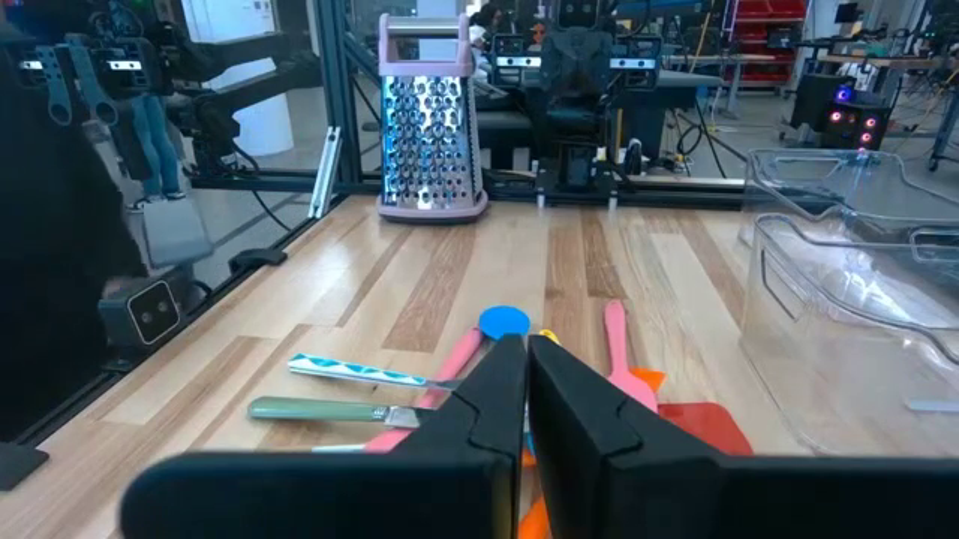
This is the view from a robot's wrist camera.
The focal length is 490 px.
- Should an alarm that triggers when the handle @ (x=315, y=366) is right of the gripper in the camera view stay silent?
A: no
B: yes
- B
- Shifting the gripper to the camera's right: is that moving closer to the handle?
A: no
B: yes
- A
